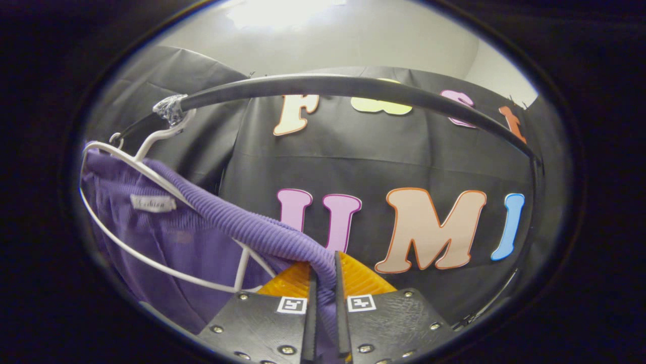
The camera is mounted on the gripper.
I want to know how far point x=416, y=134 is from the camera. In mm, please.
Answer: Maybe 444 mm.
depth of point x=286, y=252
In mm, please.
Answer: Somewhere near 105 mm.
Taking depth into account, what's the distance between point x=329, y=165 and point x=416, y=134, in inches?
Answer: 12.5 in
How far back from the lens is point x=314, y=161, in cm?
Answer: Around 53.2 cm.
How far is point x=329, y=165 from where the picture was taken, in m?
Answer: Maybe 0.508 m.
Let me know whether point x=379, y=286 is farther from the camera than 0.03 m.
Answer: yes
